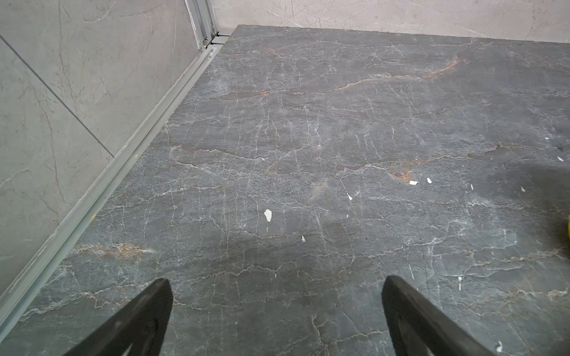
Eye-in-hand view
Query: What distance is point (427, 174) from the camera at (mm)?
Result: Point (427, 174) sits about 206 millimetres away.
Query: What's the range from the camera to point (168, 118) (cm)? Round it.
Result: 28 centimetres or so.
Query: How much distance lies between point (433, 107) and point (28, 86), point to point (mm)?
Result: About 412 millimetres, straight-line.
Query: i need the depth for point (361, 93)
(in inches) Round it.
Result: Depth: 11 inches.
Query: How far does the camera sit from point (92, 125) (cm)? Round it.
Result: About 24 centimetres.
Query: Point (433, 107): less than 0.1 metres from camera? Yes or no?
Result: no
